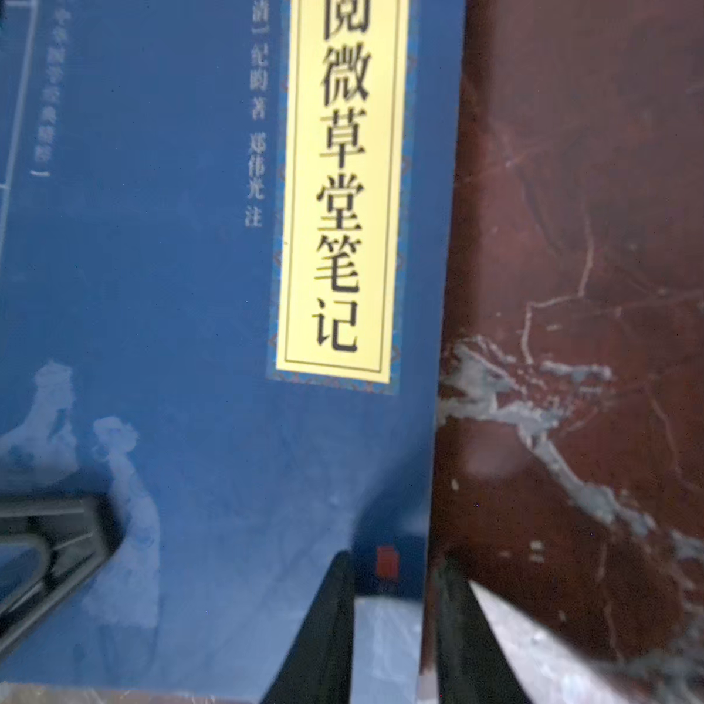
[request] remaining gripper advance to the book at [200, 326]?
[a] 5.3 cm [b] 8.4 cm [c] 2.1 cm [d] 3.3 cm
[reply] [d] 3.3 cm
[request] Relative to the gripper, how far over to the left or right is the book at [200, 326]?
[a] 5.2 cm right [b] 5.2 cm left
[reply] [b] 5.2 cm left
